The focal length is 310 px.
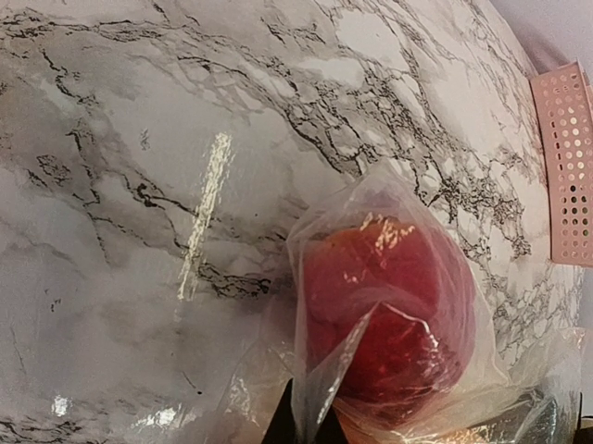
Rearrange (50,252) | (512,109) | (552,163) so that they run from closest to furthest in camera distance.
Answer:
(50,252) → (512,109) → (552,163)

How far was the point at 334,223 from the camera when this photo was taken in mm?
132

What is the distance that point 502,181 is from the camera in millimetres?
246

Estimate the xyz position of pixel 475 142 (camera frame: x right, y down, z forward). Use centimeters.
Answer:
(14.0, -6.9, 21.9)

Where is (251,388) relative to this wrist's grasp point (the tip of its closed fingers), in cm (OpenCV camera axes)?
(-2.3, 1.5, 2.7)

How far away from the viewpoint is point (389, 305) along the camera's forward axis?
0.100 metres

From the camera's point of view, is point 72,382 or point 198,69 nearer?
point 72,382

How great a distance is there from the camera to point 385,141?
0.162 m

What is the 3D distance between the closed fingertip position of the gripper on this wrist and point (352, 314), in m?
0.030

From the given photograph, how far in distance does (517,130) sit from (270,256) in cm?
31.8

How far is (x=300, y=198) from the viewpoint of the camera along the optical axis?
0.134 metres

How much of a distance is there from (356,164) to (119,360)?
0.443 feet

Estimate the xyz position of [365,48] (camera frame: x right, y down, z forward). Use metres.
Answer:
(0.036, -0.104, 0.158)

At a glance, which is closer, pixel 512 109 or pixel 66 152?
pixel 66 152

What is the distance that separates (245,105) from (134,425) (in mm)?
137

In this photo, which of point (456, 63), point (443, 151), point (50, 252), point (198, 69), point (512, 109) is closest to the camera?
point (50, 252)

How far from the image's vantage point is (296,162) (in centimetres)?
13.3

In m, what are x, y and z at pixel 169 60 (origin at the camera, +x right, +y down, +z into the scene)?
(-0.052, -0.066, 0.103)

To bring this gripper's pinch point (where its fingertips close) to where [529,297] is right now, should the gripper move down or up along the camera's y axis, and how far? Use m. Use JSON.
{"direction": "down", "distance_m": 0.028}

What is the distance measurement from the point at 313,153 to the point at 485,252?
0.572 feet

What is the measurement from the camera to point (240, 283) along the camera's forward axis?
0.391ft

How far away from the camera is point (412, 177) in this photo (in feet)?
0.569

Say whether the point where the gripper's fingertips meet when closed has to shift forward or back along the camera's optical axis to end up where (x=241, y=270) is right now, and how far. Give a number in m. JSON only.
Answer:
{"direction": "forward", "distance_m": 0.027}

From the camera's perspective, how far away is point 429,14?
199 millimetres

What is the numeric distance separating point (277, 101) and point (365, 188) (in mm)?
58

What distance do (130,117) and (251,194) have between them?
56mm
